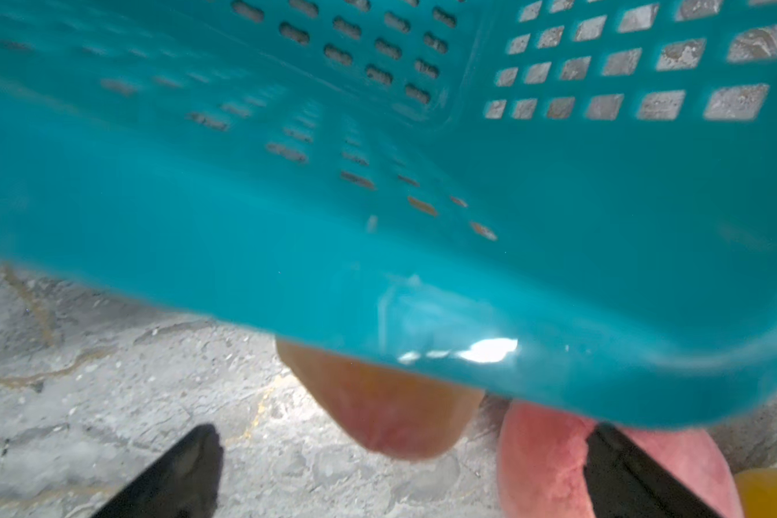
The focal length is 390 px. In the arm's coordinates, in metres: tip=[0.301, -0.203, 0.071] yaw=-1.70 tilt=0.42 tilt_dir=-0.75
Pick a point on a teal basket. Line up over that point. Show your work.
Teal basket: at (514, 147)
Spot straight below the gripper: (407, 448)
Gap right in the picture: about 0.039 m
Gap up in the picture: about 0.070 m
Picture right, in the arm's axes = (cos(yaw), sin(yaw)) = (cos(-1.70), sin(-1.70)) = (-0.129, -0.992)
Picture up, in the arm's axes = (-sin(yaw), cos(yaw)) = (0.992, -0.129)
Move = gap right * picture right + gap up * picture up = 0.039 * (-0.129, -0.992) + 0.070 * (0.992, -0.129) = (0.064, -0.048) m
Goal = tip + move = (0.301, -0.203) + (0.064, -0.048) = (0.365, -0.251) m
Distance to move = sqrt(0.064^2 + (-0.048)^2) = 0.080 m
Already lined up (within 0.02 m)? 0.080 >= 0.02, so no
